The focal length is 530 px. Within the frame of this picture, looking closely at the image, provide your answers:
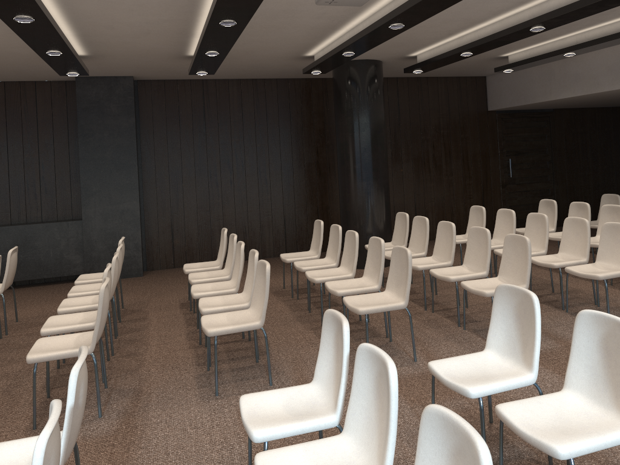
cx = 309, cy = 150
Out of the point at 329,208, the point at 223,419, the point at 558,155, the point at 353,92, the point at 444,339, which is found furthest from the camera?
the point at 558,155

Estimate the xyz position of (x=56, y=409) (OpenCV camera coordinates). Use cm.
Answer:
(-88, 90, 184)

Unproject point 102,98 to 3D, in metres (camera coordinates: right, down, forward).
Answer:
(-3.22, -0.80, 8.22)

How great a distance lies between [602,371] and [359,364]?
3.96ft

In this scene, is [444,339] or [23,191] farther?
[23,191]

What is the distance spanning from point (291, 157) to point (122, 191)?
2.89 meters

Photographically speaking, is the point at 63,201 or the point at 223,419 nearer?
the point at 223,419

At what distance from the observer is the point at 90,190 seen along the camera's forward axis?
8.14m

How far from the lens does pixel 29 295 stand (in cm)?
744

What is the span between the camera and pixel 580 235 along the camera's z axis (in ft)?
19.2

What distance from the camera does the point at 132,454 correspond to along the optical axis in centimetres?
319

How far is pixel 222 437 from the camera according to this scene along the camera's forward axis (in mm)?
3327

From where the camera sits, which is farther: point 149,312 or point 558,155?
point 558,155

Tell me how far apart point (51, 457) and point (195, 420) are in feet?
6.58

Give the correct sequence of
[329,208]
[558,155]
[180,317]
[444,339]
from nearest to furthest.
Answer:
[444,339]
[180,317]
[329,208]
[558,155]

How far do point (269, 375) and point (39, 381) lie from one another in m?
1.95

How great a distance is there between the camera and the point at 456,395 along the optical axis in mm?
3719

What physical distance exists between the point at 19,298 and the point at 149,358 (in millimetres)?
3605

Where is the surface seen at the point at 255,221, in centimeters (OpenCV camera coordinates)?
(-95, 123, 924)

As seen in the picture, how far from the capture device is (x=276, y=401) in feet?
9.11

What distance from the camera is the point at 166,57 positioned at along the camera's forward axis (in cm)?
708

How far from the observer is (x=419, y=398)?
3704 mm

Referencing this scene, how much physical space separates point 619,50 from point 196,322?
680 centimetres
